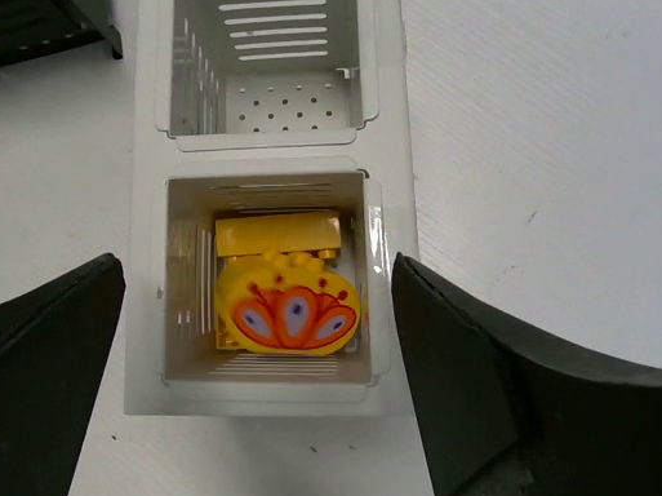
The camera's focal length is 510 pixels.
How far are the pincers' tips from the white container at <270, 41>? A rough figure will do. Don't use digits.
sixteen centimetres
